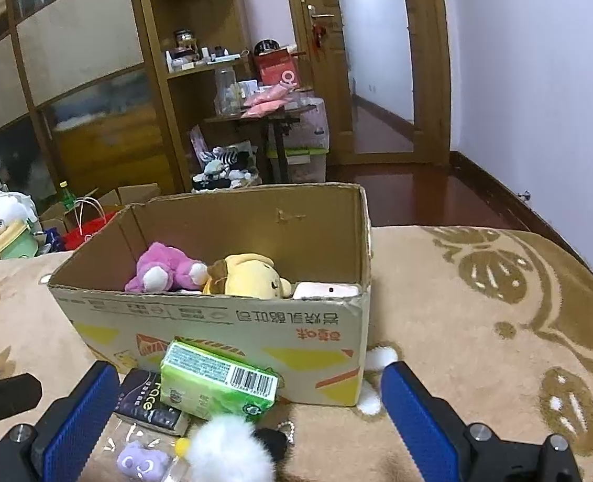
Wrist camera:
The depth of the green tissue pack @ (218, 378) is 18.5 cm.
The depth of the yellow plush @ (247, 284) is 26.3 cm.
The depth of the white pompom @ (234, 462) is 14.5 cm.
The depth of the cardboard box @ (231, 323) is 18.2 cm.
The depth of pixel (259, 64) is 150.4 cm.
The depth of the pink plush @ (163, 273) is 25.4 cm.
